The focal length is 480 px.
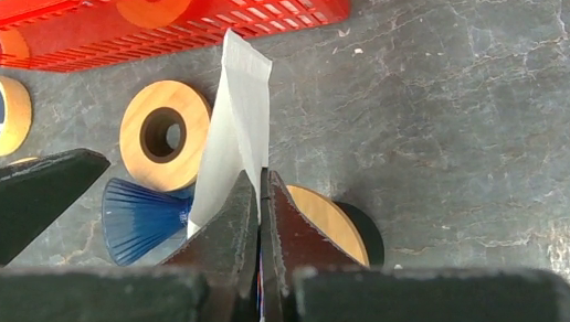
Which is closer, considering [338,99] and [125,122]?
[338,99]

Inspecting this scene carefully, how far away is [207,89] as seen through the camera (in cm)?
52.0

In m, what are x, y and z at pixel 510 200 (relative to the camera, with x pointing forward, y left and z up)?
(0.402, -0.186, -0.032)

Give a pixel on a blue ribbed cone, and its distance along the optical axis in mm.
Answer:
[143,219], 479 mm

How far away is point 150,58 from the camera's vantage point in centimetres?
55.1

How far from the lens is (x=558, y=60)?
391 millimetres

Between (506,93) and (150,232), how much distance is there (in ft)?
1.170

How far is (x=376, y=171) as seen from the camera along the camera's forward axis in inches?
17.55

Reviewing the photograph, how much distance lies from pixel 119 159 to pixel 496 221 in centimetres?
40.7

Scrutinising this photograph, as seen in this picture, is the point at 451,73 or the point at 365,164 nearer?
the point at 451,73

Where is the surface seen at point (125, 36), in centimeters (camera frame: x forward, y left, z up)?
(42.9, 14.8, 11.5)

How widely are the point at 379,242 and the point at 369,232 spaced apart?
1.7 centimetres

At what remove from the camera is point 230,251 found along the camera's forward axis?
0.086m

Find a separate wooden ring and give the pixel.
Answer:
[161,119]

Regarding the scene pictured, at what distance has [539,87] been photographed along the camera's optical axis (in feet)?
1.298

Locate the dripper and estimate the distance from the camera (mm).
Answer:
(330, 219), 312 mm

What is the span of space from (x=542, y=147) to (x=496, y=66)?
77mm

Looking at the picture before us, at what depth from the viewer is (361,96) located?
1.485ft

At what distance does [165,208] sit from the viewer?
1.603 ft

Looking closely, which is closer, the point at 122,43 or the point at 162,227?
the point at 122,43
